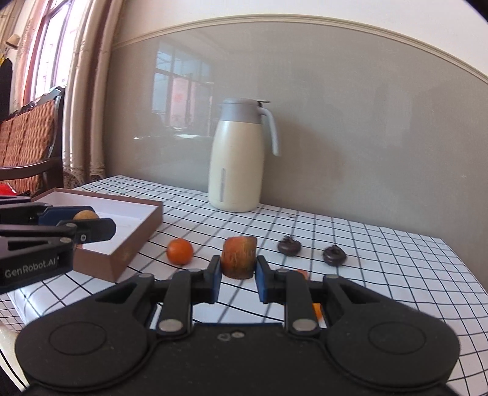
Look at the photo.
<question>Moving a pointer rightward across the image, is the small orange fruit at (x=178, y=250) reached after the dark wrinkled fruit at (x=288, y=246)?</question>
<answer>no</answer>
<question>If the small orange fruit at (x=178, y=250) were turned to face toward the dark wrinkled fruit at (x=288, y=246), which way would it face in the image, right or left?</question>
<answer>right</answer>
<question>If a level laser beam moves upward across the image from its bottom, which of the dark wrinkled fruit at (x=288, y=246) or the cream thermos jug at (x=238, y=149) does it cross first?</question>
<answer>the dark wrinkled fruit</answer>
